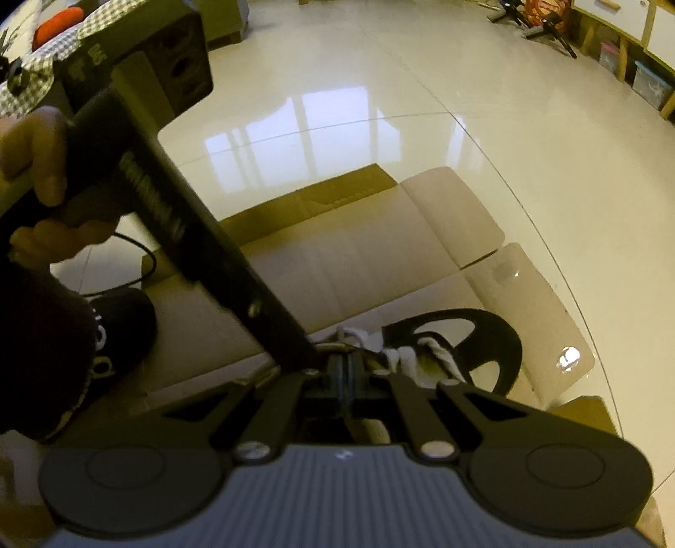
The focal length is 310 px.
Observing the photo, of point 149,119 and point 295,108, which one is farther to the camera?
point 295,108

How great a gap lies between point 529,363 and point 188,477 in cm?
26.3

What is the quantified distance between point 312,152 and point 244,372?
0.994 feet

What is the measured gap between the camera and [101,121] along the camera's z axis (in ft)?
0.239

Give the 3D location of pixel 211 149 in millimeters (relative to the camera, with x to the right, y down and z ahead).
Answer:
(-219, -216, 441)

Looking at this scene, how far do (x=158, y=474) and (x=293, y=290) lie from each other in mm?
258

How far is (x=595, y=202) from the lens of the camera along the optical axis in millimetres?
339

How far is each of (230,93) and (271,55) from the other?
9.97 inches

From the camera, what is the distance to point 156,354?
27.1 centimetres

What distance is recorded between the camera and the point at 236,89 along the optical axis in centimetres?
56.3

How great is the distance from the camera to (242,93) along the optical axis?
54.8 centimetres

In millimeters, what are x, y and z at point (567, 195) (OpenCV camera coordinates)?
(304, -121, 346)

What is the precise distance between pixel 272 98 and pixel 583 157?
0.575 metres

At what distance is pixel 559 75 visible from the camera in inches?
23.19

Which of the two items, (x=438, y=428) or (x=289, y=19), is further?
(x=289, y=19)

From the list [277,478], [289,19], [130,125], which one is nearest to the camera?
[277,478]

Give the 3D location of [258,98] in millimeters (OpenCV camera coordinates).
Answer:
(-174, -360, 522)

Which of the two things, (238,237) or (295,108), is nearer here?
(238,237)

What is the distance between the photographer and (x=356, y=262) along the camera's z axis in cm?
30.9

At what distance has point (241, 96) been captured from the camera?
54.1 centimetres

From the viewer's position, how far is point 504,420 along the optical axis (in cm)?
6.7

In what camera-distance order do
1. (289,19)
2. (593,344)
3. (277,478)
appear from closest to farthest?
1. (277,478)
2. (593,344)
3. (289,19)

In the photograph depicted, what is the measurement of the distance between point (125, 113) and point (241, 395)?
10.0cm
